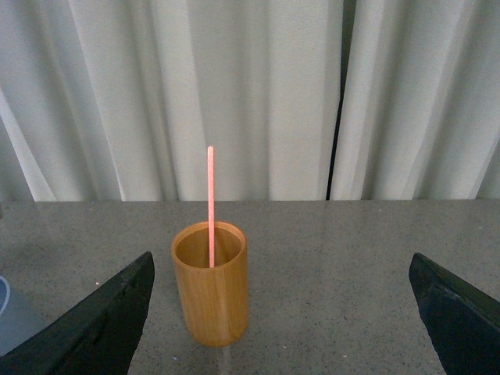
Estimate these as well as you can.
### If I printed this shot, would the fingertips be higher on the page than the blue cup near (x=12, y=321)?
yes

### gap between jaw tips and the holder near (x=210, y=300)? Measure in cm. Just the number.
24.3

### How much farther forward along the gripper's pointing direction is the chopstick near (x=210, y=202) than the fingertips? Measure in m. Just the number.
0.227

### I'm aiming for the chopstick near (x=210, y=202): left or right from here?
left

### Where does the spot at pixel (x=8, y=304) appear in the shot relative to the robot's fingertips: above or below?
below

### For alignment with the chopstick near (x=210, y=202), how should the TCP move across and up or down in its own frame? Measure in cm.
left: 5.5 and down: 12.0

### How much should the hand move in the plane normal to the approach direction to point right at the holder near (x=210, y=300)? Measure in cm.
left: 5.0 and down: 18.9

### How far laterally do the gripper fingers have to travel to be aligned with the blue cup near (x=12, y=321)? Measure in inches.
left: 9.1

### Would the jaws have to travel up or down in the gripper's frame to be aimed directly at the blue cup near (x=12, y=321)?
down

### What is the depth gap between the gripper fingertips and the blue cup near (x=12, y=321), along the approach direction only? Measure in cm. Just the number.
11.2

